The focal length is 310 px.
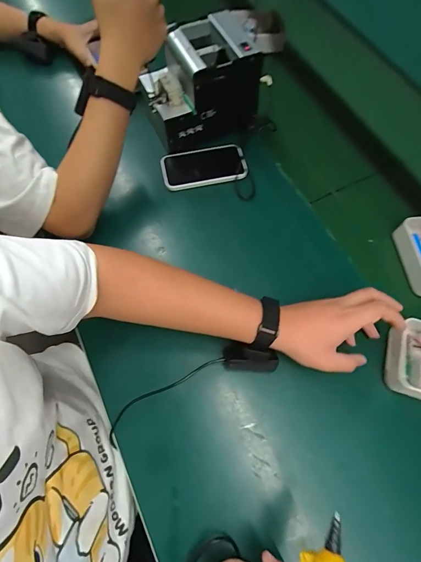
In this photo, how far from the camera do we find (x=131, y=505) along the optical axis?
0.413 metres

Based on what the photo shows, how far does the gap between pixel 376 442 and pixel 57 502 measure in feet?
1.271

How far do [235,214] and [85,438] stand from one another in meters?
0.412

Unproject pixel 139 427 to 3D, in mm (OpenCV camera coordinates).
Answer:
(-99, 206, 433)

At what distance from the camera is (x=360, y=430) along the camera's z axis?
41.9 cm

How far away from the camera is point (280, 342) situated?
1.272ft

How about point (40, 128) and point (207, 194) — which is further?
point (40, 128)

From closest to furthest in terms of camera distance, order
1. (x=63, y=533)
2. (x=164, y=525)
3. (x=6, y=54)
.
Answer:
(x=63, y=533) < (x=164, y=525) < (x=6, y=54)

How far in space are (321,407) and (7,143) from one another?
0.563 meters

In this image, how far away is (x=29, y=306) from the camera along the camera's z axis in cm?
27.9

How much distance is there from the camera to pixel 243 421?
418mm

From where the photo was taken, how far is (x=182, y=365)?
0.445 metres

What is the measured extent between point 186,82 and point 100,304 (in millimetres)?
413

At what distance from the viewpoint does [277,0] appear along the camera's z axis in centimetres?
122.9

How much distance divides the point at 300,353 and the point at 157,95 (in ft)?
1.586

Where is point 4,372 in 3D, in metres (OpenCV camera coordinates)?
(-0.173, 0.076, 0.258)

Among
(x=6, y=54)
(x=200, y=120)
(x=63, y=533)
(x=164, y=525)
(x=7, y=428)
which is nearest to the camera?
(x=7, y=428)

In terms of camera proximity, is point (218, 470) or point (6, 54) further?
point (6, 54)

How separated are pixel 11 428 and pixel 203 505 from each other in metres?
0.267

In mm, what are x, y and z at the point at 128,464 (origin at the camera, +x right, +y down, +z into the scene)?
(-111, 250, 420)

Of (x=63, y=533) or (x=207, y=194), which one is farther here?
(x=207, y=194)

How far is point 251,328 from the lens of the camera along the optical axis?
1.263ft

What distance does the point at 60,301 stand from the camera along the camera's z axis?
0.321 metres
